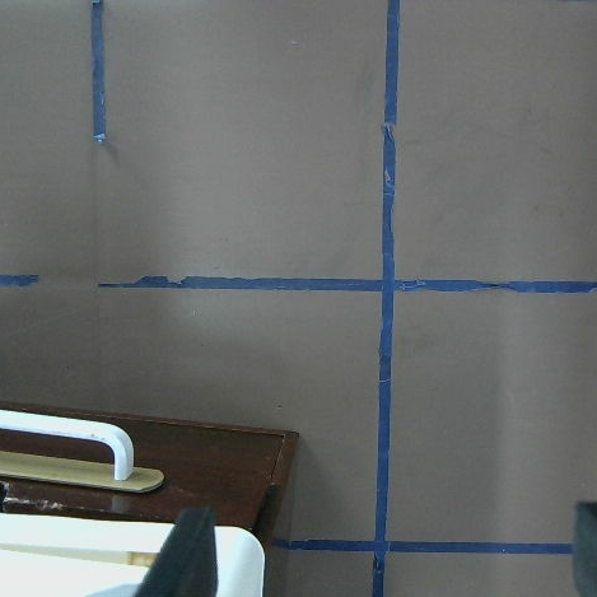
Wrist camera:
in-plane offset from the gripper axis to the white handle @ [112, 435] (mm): left 153, down 42
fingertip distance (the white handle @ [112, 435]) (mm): 248
